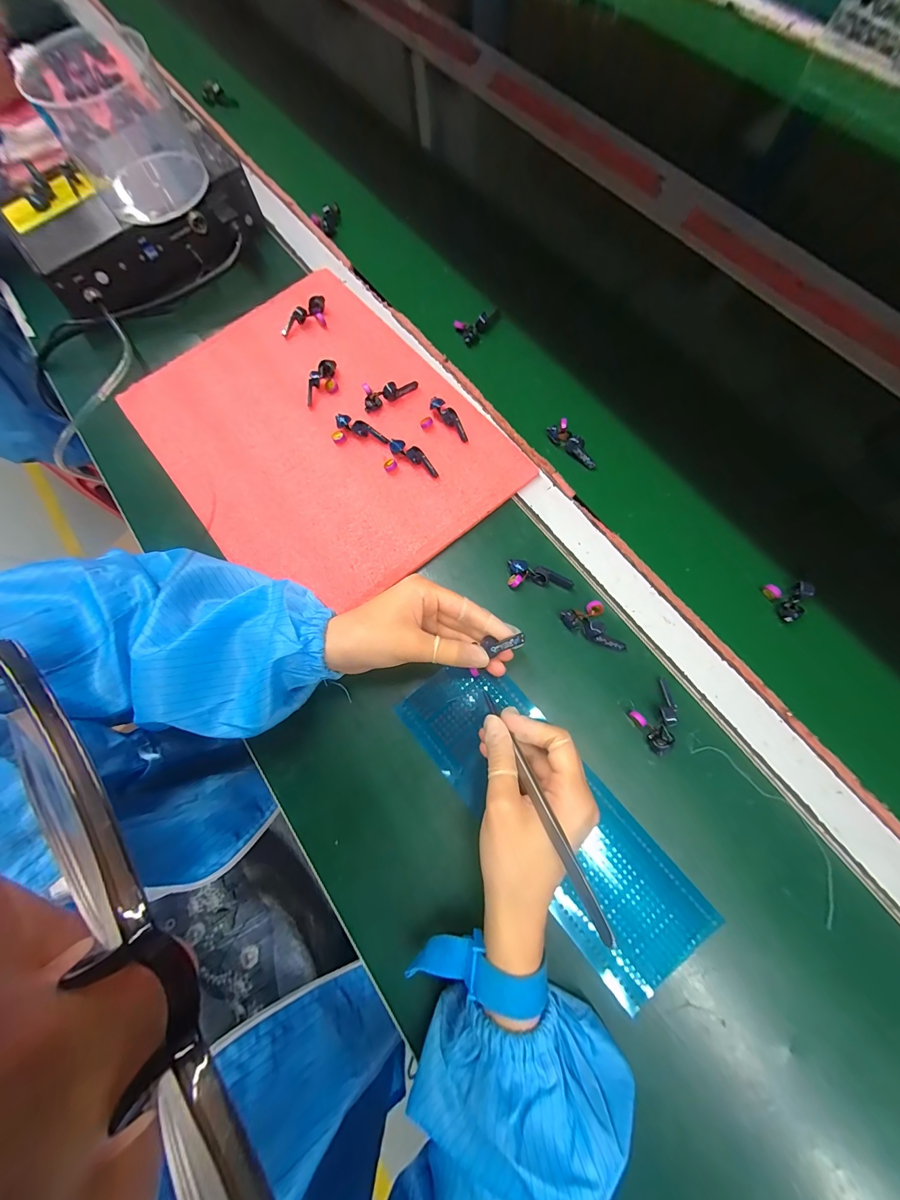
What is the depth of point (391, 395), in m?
0.353
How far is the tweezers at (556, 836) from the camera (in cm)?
23.4
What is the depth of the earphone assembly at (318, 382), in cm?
36.9
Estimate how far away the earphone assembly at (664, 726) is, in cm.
27.9
